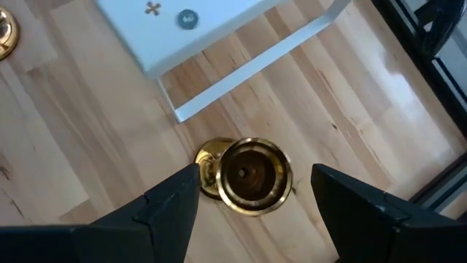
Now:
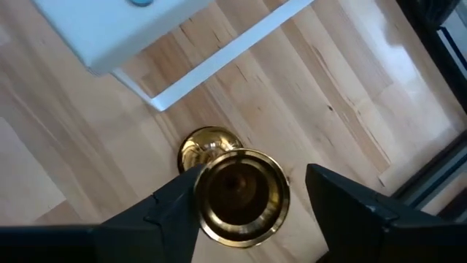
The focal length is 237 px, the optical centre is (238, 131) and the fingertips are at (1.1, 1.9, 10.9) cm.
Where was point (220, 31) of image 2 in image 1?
[236, 55]
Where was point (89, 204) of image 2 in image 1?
[109, 205]
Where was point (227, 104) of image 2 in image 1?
[239, 118]
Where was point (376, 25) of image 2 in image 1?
[376, 54]
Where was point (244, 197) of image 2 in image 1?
[257, 183]
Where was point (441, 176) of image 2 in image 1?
[442, 195]
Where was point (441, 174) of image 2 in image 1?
[441, 194]
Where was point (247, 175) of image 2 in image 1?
[257, 165]
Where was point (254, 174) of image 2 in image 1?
[263, 164]
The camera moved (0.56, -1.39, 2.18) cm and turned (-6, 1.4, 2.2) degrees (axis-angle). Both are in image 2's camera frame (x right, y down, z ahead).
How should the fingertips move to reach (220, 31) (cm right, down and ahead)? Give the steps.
Same point in image 1: (236, 55)
Lens distortion: small
With the camera's turn undone = (236, 55) rotated by (6, -1.4, -2.2) degrees = (226, 27)
Parallax in x = 226 - 220 = 6 px, too small to triangulate
Depth ≈ 24.0 cm
Right of the camera = (x - centre x) · depth / focal length = (220 - 238) · 24.0 / 237 = -1.8 cm
Down from the camera = (y - centre y) · depth / focal length = (31 - 131) · 24.0 / 237 = -10.1 cm
Offset = (right, down, depth) - fingertips = (-1.8, -10.1, 24.0) - (1.1, 1.9, 10.9) = (-2.9, -12.0, 13.1) cm
Would closing now pinch that exact spot? no
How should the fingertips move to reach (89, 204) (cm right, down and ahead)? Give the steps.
Same point in image 1: (109, 205)
Lens distortion: small
With the camera's turn undone = (109, 205) rotated by (6, -1.4, -2.2) degrees = (108, 184)
Parallax in y = 184 - 204 = -20 px
Pixels from centre = 184 - 131 = 53 px
Depth = (focal length · move down - pixels from centre · move ahead) / parallax = (237 · (-1.39) - 53 · 2.18) / (-20) = (-329.43 - 115.54) / (-20) = -444.97 / (-20) = 22.2 cm
Right of the camera ≈ -14.1 cm
Down from the camera ≈ 7.0 cm
Offset = (right, down, depth) - fingertips = (-14.1, 7.0, 22.2) - (1.1, 1.9, 10.9) = (-15.2, 5.1, 11.3) cm
Would closing now pinch that exact spot? no
